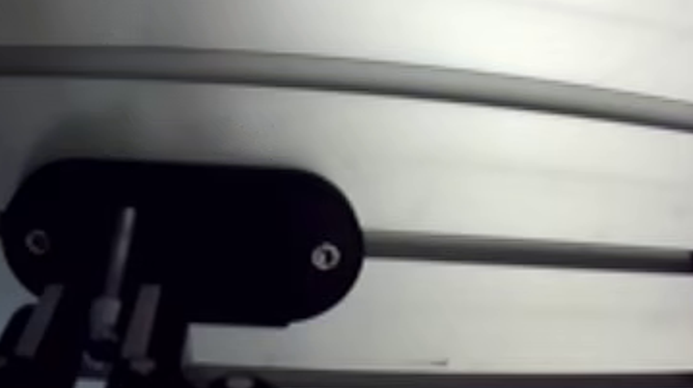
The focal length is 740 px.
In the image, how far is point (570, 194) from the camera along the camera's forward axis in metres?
0.223

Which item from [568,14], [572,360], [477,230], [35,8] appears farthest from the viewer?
[572,360]

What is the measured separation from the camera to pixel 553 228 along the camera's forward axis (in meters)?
0.226

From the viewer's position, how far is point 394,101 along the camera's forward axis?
0.674ft

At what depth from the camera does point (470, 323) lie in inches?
9.28

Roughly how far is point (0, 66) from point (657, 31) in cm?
19.2

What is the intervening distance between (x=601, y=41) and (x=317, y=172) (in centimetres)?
9.3

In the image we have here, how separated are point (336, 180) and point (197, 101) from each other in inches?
1.78

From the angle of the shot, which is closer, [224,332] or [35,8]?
[35,8]

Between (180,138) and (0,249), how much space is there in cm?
6.6

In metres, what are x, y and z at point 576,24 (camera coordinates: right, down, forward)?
(0.067, -0.049, 0.203)

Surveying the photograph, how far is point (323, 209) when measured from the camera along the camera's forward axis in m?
0.205

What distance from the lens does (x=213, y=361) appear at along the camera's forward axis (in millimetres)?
228

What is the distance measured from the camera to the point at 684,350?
0.254 metres

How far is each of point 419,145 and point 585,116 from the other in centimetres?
5.3

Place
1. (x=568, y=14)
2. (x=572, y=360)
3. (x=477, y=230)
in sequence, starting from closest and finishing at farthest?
(x=568, y=14) < (x=477, y=230) < (x=572, y=360)

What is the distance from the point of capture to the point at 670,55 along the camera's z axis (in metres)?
0.210

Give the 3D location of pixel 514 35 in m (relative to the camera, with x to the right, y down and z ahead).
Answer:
(0.048, -0.045, 0.202)

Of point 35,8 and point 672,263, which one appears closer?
point 35,8

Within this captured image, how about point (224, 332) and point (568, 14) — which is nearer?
point (568, 14)

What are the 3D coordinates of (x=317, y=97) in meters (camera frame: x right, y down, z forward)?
(-0.008, -0.026, 0.202)

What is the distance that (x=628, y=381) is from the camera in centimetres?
25.8

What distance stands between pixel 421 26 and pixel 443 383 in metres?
0.121
